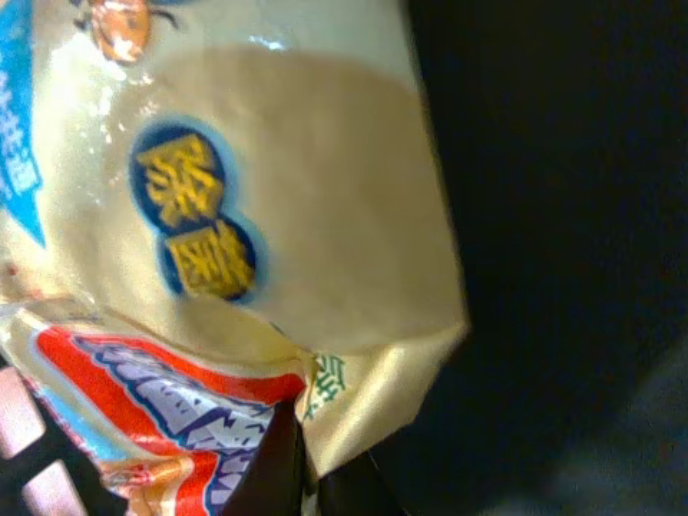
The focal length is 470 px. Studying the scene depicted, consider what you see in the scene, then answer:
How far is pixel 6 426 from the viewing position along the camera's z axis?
5.10 inches

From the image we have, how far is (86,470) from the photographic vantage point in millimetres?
145

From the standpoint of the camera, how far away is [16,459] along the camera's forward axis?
13.1cm

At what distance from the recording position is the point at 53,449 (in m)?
0.139

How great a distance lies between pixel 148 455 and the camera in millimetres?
94

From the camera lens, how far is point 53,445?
5.46 inches
